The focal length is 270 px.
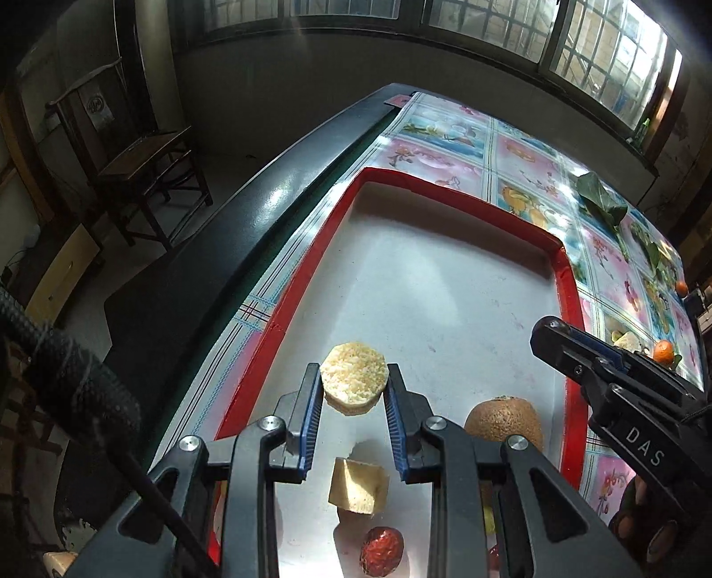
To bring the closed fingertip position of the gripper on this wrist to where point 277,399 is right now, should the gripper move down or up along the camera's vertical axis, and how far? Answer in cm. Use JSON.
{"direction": "down", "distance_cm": 1.9}

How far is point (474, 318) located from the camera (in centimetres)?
17.5

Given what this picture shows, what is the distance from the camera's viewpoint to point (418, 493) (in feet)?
0.384

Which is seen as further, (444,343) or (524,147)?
(524,147)

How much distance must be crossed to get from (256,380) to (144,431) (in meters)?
0.089

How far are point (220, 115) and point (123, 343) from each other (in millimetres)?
1603

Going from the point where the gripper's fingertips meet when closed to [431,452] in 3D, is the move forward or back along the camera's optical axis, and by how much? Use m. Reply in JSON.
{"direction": "back", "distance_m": 0.059}

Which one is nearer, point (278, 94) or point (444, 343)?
point (444, 343)

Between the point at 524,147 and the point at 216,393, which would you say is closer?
the point at 216,393

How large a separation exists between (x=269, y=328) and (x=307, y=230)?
102mm

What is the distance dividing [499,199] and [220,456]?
32.1 centimetres

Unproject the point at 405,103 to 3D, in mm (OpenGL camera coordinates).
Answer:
(88, 332, -369)

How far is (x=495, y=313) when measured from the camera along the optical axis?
179mm

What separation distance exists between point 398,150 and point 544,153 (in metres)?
0.291

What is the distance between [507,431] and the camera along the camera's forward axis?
4.01 inches

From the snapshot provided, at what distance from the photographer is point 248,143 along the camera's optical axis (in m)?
1.314

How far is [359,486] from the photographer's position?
0.320 feet

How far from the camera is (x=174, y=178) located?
4.179 ft

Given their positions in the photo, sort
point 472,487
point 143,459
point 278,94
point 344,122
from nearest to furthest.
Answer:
point 472,487 < point 143,459 < point 344,122 < point 278,94

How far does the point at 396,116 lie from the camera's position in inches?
13.58

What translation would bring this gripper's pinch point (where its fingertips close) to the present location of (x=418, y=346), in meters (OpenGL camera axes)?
(0.040, 0.007, -0.032)

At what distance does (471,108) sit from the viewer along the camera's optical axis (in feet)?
1.258

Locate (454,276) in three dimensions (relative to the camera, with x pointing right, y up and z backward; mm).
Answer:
(75, 18, -192)

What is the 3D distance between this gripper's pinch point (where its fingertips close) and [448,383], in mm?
62

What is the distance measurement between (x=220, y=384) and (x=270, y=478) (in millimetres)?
98

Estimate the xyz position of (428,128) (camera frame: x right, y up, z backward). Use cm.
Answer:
(11.1, 25.2, -33.4)

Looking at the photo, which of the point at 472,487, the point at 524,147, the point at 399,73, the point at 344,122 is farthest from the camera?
the point at 399,73
